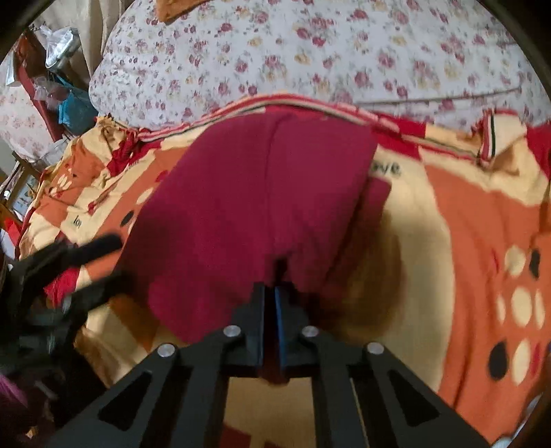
From where this photo was taken, how far away is the point at (248,192)?
Answer: 6.0 inches
Between the surface at (324,271) and the surface at (340,168), what's closest to the camera?
Answer: The surface at (324,271)
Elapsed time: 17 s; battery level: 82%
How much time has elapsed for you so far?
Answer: 17 seconds
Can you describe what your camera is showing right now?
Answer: A dark red, soft fabric item sits on an orange and cream patterned cloth, with a floral fabric behind it and dark gripper fingers in front.
